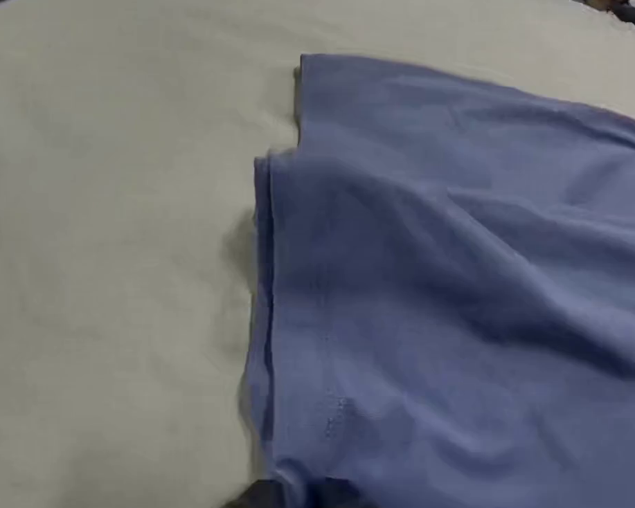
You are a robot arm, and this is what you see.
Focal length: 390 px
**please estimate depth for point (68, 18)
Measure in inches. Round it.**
15 in

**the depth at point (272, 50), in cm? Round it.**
28 cm

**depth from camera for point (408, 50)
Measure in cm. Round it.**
30 cm

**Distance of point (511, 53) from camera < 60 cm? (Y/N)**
Y

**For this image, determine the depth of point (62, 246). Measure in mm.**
168 mm

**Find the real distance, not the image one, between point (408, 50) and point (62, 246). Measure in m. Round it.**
0.29 m

